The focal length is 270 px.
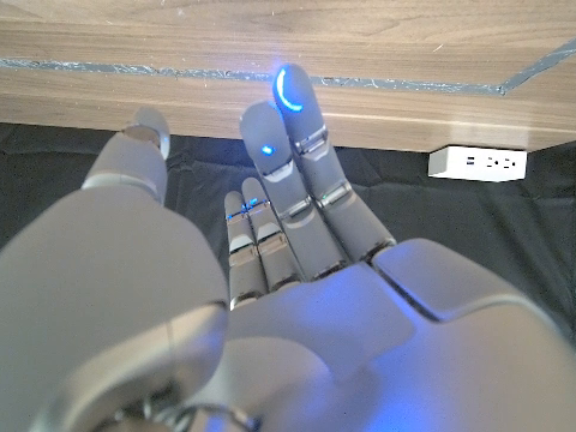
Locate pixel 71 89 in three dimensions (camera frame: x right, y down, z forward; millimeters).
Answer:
(-297, -159, 362)

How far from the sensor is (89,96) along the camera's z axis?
384 millimetres

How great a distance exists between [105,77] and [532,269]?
745 mm

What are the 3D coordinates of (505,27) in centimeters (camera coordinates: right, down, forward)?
(15.7, -12.5, 20.1)

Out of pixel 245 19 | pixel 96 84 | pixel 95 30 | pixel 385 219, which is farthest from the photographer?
pixel 385 219

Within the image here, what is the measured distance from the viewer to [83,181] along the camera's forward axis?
56.3cm

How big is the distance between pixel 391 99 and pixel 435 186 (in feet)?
0.954

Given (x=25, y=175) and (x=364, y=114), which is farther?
(x=25, y=175)

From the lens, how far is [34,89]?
1.219ft

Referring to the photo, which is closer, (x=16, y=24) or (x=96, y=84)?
(x=16, y=24)

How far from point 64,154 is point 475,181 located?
2.809 ft

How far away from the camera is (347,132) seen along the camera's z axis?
458mm

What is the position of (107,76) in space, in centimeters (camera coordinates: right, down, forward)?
(-21.7, -15.4, 32.0)

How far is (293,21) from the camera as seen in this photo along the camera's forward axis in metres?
0.208

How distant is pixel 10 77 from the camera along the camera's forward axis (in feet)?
1.121

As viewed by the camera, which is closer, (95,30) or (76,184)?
(95,30)

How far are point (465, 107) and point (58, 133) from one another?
0.747m

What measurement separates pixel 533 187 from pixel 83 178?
0.899m

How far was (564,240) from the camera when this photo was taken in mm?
497

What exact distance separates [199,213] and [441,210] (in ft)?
1.605

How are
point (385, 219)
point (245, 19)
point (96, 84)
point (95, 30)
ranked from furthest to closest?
point (385, 219)
point (96, 84)
point (95, 30)
point (245, 19)

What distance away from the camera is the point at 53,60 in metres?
0.291

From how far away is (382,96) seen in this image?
1.053 feet
